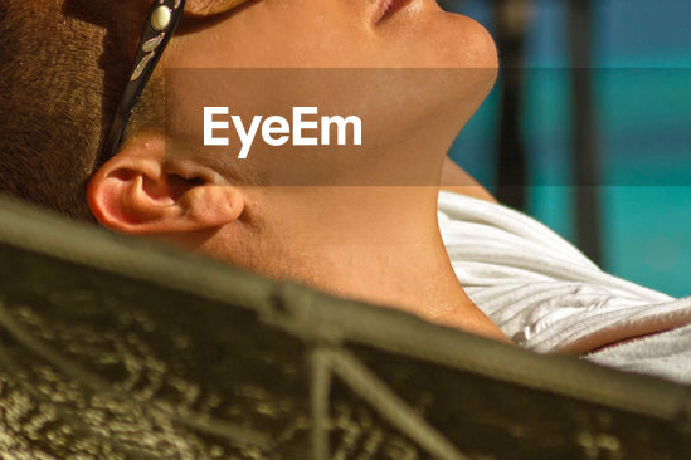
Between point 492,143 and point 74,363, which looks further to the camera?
point 492,143

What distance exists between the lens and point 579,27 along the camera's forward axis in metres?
4.77

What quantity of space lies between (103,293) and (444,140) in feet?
2.30

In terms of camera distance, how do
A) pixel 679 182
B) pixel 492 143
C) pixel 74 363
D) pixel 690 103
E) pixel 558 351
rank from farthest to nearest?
pixel 690 103, pixel 679 182, pixel 492 143, pixel 558 351, pixel 74 363

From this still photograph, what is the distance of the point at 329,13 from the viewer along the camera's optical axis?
1499 mm

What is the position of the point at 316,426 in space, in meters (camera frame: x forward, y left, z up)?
(0.94, 0.02, -0.12)

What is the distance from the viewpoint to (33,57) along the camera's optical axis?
1518 mm

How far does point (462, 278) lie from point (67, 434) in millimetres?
829

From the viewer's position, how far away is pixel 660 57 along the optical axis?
38877 mm

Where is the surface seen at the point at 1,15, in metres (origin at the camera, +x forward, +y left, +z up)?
(1.56, 0.37, 0.23)

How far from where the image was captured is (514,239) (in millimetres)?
1915

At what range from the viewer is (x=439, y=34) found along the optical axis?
5.03 ft

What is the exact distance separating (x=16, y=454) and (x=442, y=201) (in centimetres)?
93

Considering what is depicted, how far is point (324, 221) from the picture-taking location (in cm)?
153

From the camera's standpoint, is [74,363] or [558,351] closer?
[74,363]

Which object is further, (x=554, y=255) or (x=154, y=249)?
(x=554, y=255)

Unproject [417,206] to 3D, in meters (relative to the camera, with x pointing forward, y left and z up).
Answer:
(1.58, -0.08, 0.03)

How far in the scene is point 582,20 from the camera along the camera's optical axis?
188 inches

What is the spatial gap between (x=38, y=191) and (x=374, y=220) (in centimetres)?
35

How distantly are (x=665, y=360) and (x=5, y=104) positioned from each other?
2.41 feet

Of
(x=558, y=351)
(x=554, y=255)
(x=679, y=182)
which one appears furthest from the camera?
(x=679, y=182)

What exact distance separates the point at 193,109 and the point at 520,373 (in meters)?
0.71

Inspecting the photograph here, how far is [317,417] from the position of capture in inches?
36.6
